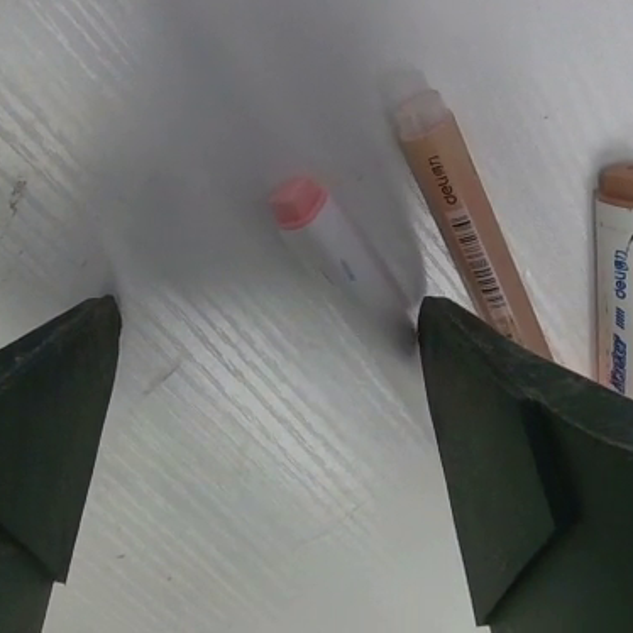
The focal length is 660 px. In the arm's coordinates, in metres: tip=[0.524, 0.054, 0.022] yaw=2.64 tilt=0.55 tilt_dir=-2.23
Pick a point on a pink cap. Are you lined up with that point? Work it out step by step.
Pink cap: pixel (298, 200)
Going straight down, the gripper lands at: (267, 304)
Offset right in the picture ~ 0.007 m
Offset up in the picture ~ 0.025 m
Picture right, in the arm's axes = (cos(yaw), sin(yaw)) = (cos(2.64), sin(2.64)) = (-0.877, 0.481)
Picture up, in the arm's axes = (-sin(yaw), cos(yaw)) = (-0.481, -0.877)
Move = offset right * picture right + offset up * picture up = 0.007 * (-0.877, 0.481) + 0.025 * (-0.481, -0.877) = (-0.018, -0.019) m
Target = tip + move = (0.524, 0.054) + (-0.018, -0.019) = (0.506, 0.035) m
Distance to move = sqrt((-0.018)**2 + (-0.019)**2) = 0.026 m
Lined up (within 0.02 m)? 0.026 >= 0.02, so no
